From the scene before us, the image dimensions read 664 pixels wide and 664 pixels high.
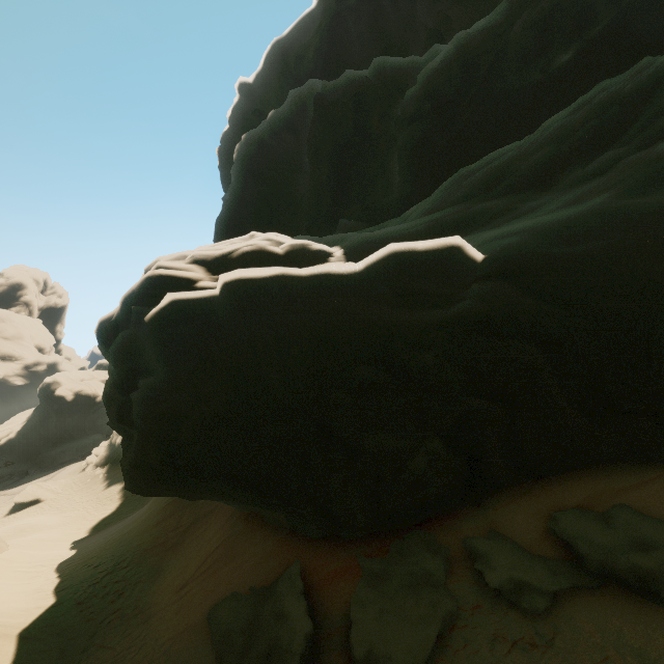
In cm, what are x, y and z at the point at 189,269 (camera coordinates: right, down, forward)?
(-419, -184, 974)

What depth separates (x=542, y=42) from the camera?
1573 centimetres

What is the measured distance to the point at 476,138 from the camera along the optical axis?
18.7 meters

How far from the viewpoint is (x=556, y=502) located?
8.06m

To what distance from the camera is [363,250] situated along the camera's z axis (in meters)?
10.2

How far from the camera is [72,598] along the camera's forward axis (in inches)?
494

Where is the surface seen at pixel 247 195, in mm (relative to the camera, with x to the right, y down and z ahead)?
(-6690, -10794, 26266)

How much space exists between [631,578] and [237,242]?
12.5 metres

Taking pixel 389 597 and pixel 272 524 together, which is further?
pixel 272 524

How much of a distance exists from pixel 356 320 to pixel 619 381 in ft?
18.7

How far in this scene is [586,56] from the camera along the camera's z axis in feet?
50.0

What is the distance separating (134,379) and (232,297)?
364 cm

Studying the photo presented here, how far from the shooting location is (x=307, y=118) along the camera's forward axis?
2480 cm

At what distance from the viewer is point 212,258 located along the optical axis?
10.2 m

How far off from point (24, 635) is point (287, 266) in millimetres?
14987

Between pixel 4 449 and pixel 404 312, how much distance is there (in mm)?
57760

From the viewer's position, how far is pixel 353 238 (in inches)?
445

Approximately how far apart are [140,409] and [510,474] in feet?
31.5

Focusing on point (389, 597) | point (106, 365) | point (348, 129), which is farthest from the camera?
point (106, 365)

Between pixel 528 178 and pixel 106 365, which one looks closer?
pixel 528 178

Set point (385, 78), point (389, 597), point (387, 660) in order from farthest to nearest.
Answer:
1. point (385, 78)
2. point (389, 597)
3. point (387, 660)

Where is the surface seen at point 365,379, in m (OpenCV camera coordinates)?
(0.76, 1.07, 7.49)

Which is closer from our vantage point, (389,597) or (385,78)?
(389,597)
